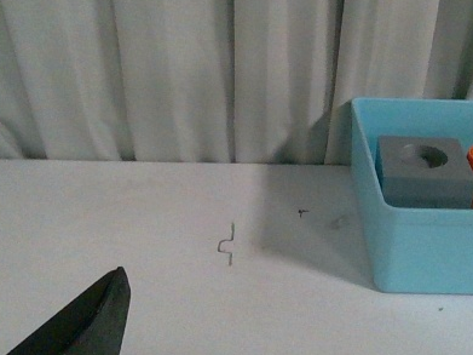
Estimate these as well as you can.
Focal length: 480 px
Input: Is the target, the recessed cube @ (424, 172), left or right of where the fingers are?
A) left
B) right
Output: B
Input: What is the projected distance from the fingertips to the recessed cube @ (424, 172) along the approach direction?
A) 26.5 inches
B) 13.6 inches
Output: B
Input: What distance separates the blue box @ (424, 250) from the camera?
A) 35.0 inches
B) 16.7 inches
C) 24.2 inches
Output: B
Input: From the wrist camera view, is the blue box @ (424, 250) on the gripper's left side?
A) No
B) Yes
Output: A
